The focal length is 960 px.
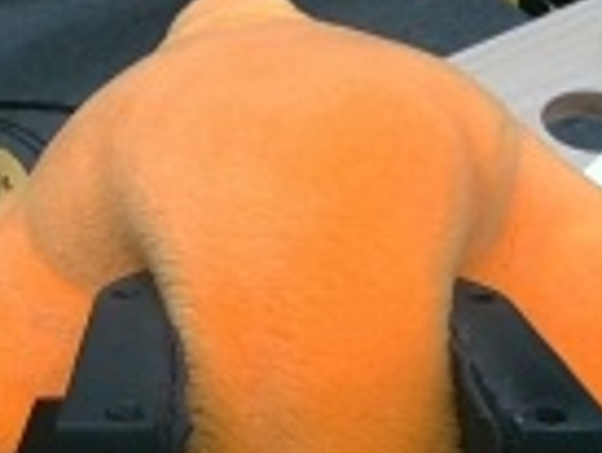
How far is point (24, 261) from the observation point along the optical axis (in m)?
0.132

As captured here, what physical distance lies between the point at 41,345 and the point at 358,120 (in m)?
0.049

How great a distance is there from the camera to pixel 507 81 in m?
0.543

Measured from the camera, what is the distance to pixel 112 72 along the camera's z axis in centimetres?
161.0

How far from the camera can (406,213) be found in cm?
10.7

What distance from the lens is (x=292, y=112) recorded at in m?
0.119

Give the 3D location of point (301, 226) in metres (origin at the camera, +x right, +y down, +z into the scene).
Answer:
(0.000, 0.000, 0.102)

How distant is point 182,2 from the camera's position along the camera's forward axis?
1.750 metres

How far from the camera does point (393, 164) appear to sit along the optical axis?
113 millimetres

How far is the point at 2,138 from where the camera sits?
1.492m

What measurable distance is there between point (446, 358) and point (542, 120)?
1.458 ft

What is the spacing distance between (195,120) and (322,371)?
1.65 inches

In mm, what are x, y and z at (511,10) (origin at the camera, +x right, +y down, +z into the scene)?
(355, -365, 1704)

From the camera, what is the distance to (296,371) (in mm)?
91

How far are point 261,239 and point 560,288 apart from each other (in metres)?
0.053

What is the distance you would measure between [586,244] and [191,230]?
0.214 feet

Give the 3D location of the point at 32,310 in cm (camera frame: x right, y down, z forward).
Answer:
(-3.6, 1.1, 12.5)

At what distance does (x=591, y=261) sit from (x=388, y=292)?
5.2 cm
